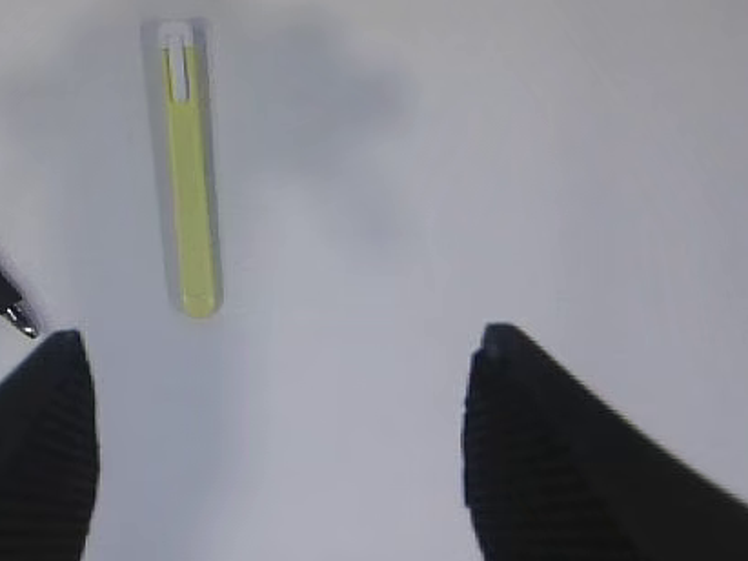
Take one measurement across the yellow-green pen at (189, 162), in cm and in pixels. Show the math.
Real size ≈ 12.8 cm
Opposite edges: (178, 23), (202, 317)
Apparent size = √((202 − 178)² + (317 − 23)²) = 295 px
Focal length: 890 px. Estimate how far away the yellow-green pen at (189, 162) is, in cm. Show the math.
Distance from the camera = focal length × real size ÷ apparent size = 890 × 12.8 ÷ 295 = 38.6 cm
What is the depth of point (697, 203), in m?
0.382
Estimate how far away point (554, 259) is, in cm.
38.0
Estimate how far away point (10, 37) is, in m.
0.403
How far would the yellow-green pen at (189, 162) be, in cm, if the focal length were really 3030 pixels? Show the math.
Distance from the camera = focal length × real size ÷ apparent size = 3030 × 12.8 ÷ 295 = 131.5 cm
